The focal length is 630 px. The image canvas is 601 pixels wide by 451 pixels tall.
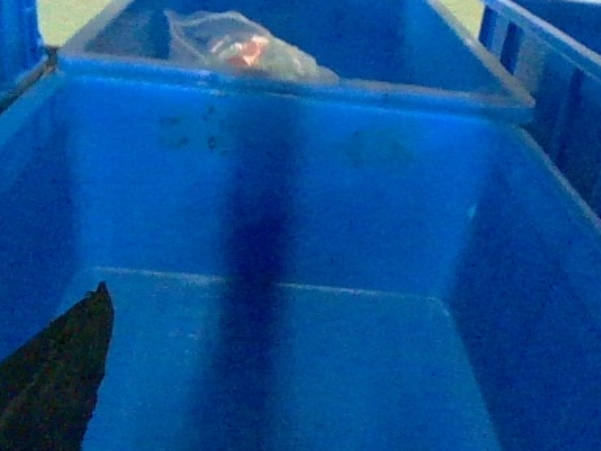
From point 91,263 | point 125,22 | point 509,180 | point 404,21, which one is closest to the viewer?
point 509,180

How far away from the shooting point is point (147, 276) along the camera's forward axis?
484mm

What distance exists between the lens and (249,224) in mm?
470

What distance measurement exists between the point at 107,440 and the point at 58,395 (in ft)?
1.040

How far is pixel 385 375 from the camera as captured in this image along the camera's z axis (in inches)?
17.28

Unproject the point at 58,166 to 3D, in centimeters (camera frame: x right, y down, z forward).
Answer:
(-15.9, -3.9, 40.7)

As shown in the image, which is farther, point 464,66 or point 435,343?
point 464,66

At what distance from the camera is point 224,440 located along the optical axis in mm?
384

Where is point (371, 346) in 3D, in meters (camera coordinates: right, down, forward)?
(0.051, 0.087, 0.458)

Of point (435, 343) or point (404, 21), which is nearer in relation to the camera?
point (435, 343)

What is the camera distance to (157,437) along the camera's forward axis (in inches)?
14.94

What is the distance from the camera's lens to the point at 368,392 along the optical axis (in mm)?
424

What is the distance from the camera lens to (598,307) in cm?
29.9

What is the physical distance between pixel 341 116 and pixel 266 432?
0.210 metres

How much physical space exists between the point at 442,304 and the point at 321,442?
161mm

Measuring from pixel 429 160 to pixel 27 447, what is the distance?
0.394 m

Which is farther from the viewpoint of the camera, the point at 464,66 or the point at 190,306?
the point at 464,66

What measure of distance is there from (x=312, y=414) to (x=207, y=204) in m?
0.163

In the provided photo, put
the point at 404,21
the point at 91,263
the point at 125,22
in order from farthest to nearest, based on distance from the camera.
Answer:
the point at 404,21
the point at 125,22
the point at 91,263

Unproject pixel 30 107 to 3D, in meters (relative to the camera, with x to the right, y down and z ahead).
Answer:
(-0.159, -0.070, 0.363)

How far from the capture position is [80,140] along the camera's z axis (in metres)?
0.427

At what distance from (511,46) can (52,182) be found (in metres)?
0.593

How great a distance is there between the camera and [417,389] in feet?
1.414
